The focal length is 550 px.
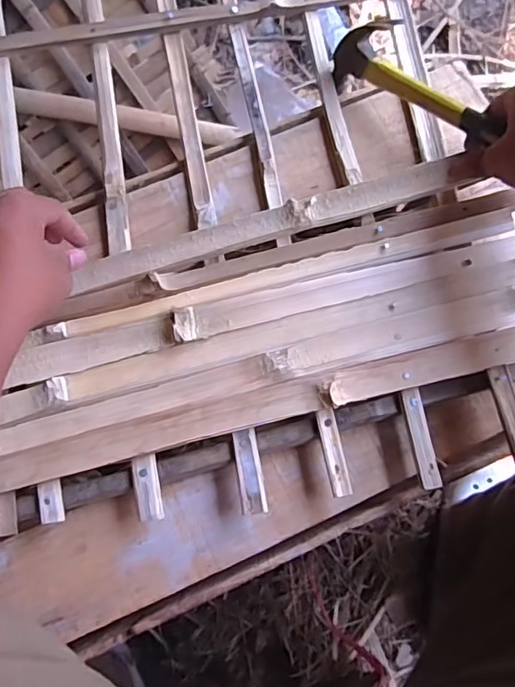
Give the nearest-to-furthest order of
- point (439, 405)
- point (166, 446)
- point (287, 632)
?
1. point (166, 446)
2. point (439, 405)
3. point (287, 632)

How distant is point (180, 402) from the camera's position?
44.0 cm

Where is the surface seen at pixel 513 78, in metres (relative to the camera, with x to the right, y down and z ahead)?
(0.434, -0.450, 0.905)

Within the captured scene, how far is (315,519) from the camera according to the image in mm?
457

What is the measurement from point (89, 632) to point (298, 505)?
188mm

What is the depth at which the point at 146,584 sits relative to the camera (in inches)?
17.48

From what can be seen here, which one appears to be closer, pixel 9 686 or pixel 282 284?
pixel 9 686

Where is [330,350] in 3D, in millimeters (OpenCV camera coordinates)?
(61, 5, 456)

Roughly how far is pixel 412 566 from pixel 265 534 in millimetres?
419

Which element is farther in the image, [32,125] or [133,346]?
[32,125]

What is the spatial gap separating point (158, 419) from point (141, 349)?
0.06 meters

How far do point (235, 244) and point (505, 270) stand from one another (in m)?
0.23

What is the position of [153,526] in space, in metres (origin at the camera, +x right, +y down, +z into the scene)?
(-0.085, 0.148, 0.455)

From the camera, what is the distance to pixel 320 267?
46.4 cm

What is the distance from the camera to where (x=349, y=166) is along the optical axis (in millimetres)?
494

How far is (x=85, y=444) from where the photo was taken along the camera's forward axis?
0.43m

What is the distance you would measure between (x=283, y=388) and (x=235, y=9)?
377mm

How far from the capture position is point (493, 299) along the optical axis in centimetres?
46.2

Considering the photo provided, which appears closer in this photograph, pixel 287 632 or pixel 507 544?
pixel 507 544

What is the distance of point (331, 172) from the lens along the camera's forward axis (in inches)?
19.91

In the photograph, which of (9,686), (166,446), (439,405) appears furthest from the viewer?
(439,405)

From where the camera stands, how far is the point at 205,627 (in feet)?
2.41

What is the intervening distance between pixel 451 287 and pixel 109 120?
0.35m
